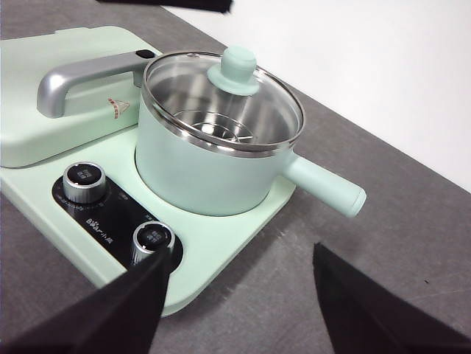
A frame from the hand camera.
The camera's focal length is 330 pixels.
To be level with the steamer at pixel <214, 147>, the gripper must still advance 15.2 cm.
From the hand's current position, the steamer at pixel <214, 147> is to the left.
